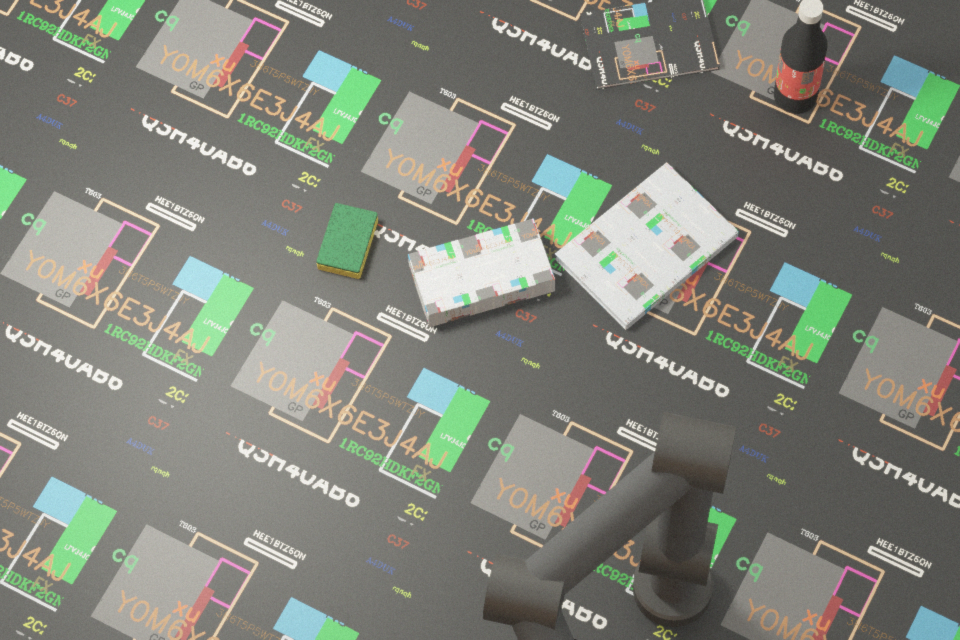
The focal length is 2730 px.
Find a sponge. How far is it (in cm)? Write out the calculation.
Position in the image: (347, 240)
Endpoints: (325, 234), (369, 247)
Span in pixels = √((369 - 325)² + (247 - 234)²) = 46 px
True span ≈ 6.2 cm
Distance = focal length · true span / span in pixels = 2730 · 6.2 / 46 = 368.0 cm
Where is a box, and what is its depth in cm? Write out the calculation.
Position in the image: (481, 272)
Endpoints: (417, 291), (545, 254)
Span in pixels = √((545 - 417)² + (291 - 254)²) = 133 px
True span ≈ 17.5 cm
Distance = focal length · true span / span in pixels = 2730 · 17.5 / 133 = 359.2 cm
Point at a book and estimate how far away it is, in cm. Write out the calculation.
Position in the image: (646, 245)
Endpoints: (589, 292), (702, 198)
Span in pixels = √((702 - 589)² + (292 - 198)²) = 147 px
True span ≈ 20.4 cm
Distance = focal length · true span / span in pixels = 2730 · 20.4 / 147 = 378.9 cm
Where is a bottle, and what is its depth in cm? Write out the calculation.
Position in the image: (801, 61)
Endpoints: (780, 52), (824, 60)
Span in pixels = √((824 - 780)² + (60 - 52)²) = 45 px
True span ≈ 5.9 cm
Distance = focal length · true span / span in pixels = 2730 · 5.9 / 45 = 357.9 cm
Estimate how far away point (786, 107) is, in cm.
369.9
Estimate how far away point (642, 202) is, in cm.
363.8
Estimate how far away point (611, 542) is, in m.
3.045
